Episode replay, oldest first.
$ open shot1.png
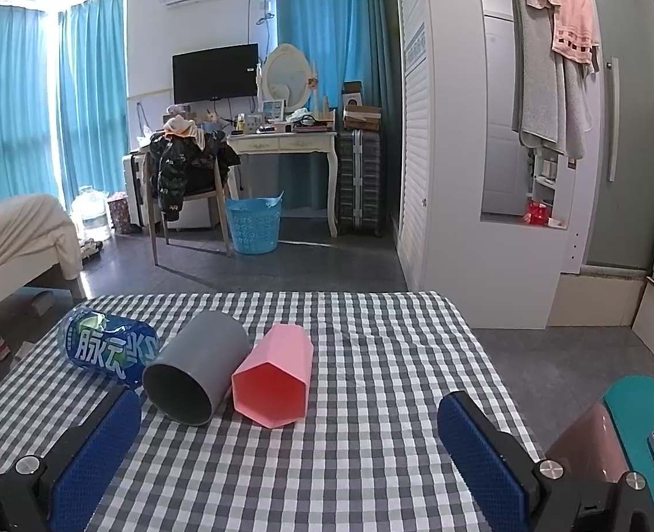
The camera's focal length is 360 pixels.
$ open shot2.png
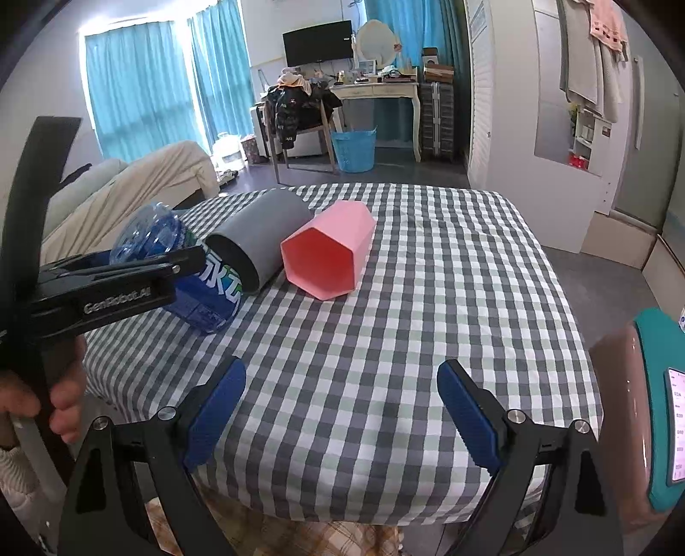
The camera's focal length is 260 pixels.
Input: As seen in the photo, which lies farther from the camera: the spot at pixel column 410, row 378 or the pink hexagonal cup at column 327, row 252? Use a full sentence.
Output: Out of the spot at pixel column 410, row 378 and the pink hexagonal cup at column 327, row 252, the one further from the camera is the pink hexagonal cup at column 327, row 252.
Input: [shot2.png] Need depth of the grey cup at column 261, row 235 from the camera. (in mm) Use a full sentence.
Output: The estimated depth of the grey cup at column 261, row 235 from the camera is 214 mm.
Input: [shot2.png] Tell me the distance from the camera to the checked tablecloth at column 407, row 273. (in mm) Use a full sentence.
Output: From where the picture was taken, the checked tablecloth at column 407, row 273 is about 241 mm away.
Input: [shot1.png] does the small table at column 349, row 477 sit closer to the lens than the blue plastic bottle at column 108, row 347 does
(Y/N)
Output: Y
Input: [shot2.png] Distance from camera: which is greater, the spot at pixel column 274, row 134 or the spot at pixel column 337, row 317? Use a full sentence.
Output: Between the spot at pixel column 274, row 134 and the spot at pixel column 337, row 317, the more distant from the lens is the spot at pixel column 274, row 134.
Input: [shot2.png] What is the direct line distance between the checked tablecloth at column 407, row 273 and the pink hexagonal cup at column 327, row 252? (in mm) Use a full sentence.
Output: In the real scene, the checked tablecloth at column 407, row 273 and the pink hexagonal cup at column 327, row 252 are separated by 86 mm, point to point.
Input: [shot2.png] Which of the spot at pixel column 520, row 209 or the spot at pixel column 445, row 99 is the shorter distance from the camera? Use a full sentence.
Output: Weighing the spot at pixel column 520, row 209 against the spot at pixel column 445, row 99 for camera distance, the nearer is the spot at pixel column 520, row 209.
